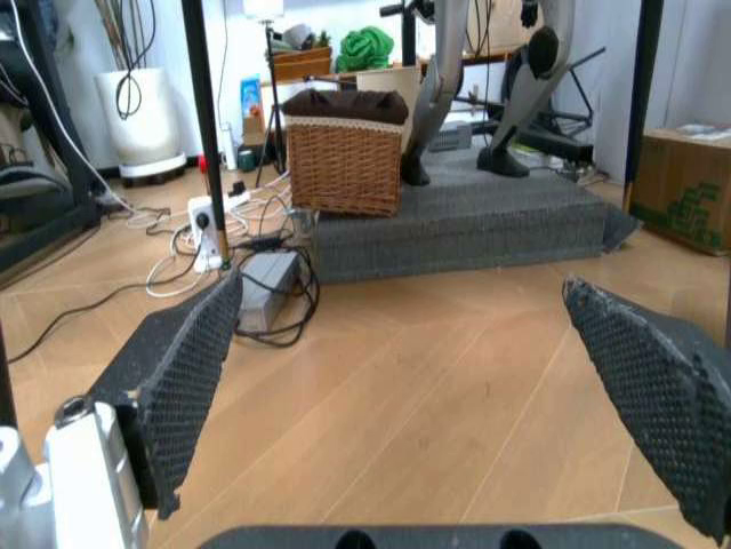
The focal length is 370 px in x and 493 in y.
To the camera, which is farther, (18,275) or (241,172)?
(241,172)

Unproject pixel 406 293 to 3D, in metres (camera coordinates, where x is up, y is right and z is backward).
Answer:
(-0.033, 0.108, -0.924)

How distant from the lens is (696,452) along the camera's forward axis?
0.081 metres

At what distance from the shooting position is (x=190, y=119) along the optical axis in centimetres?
255.8

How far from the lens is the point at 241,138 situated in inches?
101.68

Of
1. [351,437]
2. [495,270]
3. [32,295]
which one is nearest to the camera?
[351,437]

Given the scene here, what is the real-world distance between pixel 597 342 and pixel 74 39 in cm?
324.1

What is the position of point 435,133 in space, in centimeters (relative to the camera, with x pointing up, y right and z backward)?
(33.1, 22.7, -115.3)

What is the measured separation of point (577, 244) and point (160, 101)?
2287 millimetres

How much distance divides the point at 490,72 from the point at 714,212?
1.691 metres

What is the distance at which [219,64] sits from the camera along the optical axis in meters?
2.466

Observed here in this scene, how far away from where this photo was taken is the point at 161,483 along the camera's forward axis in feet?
0.251

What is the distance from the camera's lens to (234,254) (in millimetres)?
1203

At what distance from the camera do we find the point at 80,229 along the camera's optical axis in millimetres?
1589

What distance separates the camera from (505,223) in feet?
3.131

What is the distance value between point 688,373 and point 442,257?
914 mm

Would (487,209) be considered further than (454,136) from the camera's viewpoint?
No

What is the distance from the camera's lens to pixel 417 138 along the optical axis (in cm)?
118.0

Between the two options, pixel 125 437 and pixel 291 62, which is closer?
pixel 125 437

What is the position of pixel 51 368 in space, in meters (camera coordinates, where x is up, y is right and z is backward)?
(-0.156, -0.691, -0.814)

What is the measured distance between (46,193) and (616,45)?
2.451 m

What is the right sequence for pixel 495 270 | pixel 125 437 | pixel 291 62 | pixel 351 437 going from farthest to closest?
pixel 291 62
pixel 495 270
pixel 351 437
pixel 125 437

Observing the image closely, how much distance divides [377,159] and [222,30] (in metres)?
1.993
